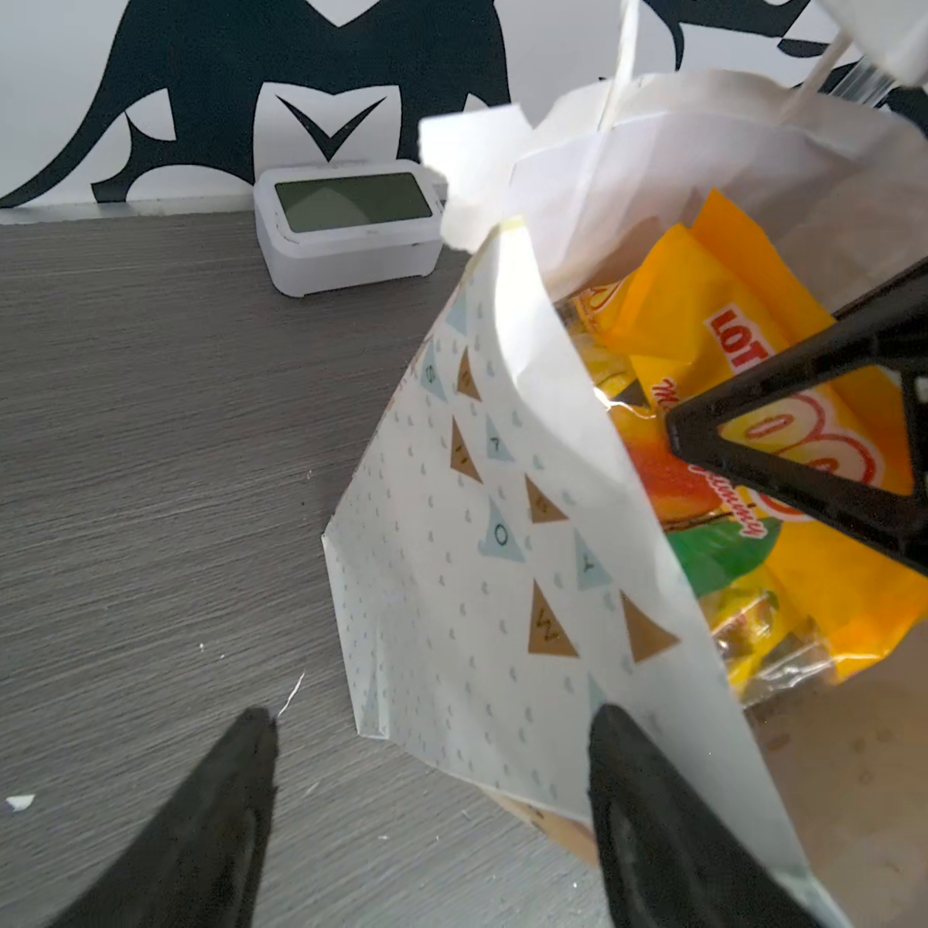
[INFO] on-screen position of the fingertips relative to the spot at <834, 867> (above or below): above
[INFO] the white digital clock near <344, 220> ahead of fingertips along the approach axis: 337 millimeters
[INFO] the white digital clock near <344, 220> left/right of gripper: left
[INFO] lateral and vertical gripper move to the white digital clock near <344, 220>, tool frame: 53 millimeters to the left, 55 millimeters up
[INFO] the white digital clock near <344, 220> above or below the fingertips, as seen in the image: above
